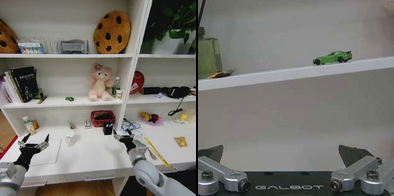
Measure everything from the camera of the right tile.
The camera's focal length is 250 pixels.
[INFO] camera proximity the green toy car at <333, 56> vs the point at <237, 62>: the green toy car at <333, 56>
[INFO] camera proximity the point at <207, 188> vs the point at <333, 139>: the point at <207, 188>
[INFO] camera proximity the point at <294, 56> vs the point at <335, 64>: the point at <335, 64>
[INFO] the point at <231, 146> observed depth: 69 centimeters
[INFO] measured distance the point at <333, 139> to the green toy car at <333, 56>: 29 centimeters
[INFO] camera-to-point at <321, 117> distance: 72 centimeters
